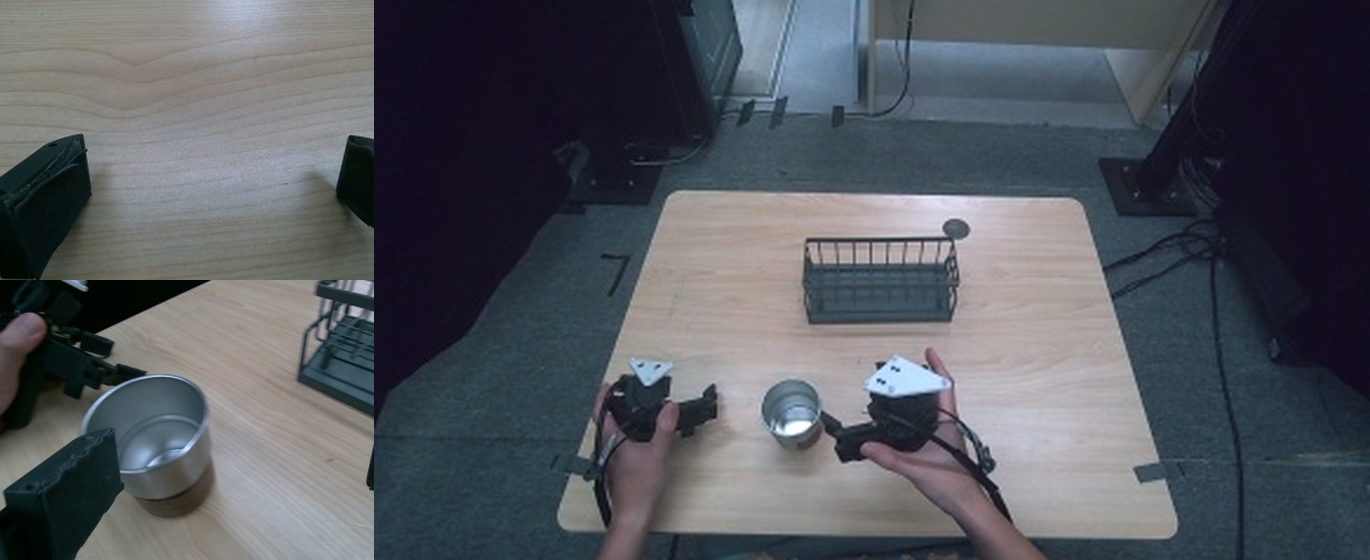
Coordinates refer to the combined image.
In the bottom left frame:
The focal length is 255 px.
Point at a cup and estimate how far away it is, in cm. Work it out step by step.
Pixel: (150, 438)
Edges: (120, 384), (206, 496)
Span in the image = √((206 − 120)² + (496 − 384)²) = 141 px
Actual span ≈ 10.8 cm
Depth = focal length × actual span / span in the image = 255 × 10.8 / 141 = 19.5 cm
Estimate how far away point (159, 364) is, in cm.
33.0
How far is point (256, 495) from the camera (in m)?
0.202
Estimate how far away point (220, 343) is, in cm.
34.7
